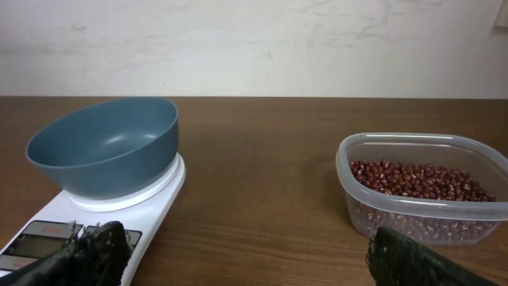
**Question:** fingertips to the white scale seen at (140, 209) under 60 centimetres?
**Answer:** yes

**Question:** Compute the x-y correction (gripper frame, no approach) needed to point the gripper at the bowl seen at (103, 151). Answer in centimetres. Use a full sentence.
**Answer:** To line the gripper up with the bowl seen at (103, 151) in its own frame, it should move 21 centimetres left and 9 centimetres down.

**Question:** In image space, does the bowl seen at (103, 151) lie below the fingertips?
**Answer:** No.

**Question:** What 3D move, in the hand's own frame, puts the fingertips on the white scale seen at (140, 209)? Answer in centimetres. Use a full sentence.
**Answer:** The hand-frame displacement from the fingertips to the white scale seen at (140, 209) is 13 centimetres left, 12 centimetres down and 17 centimetres forward.

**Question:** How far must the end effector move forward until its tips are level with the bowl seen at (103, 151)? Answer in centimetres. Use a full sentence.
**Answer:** The remaining forward travel before the fingers are even with the bowl seen at (103, 151) is 25 centimetres.

